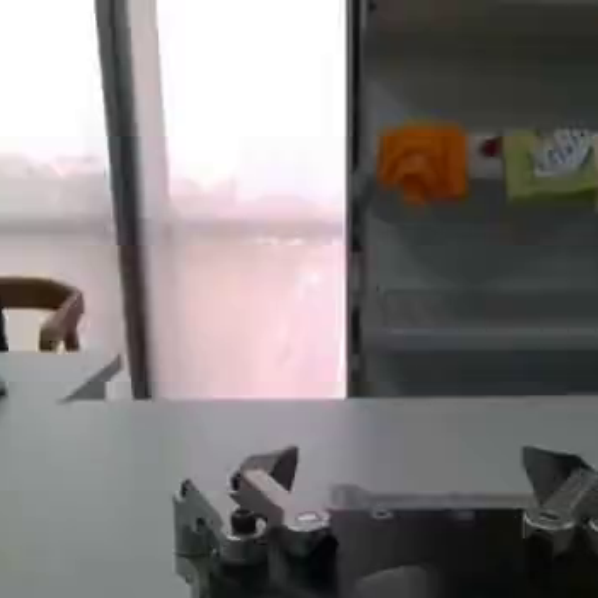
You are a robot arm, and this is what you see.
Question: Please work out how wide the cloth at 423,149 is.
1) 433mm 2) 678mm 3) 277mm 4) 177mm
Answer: 4)

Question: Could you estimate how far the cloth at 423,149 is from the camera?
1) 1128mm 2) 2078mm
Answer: 1)

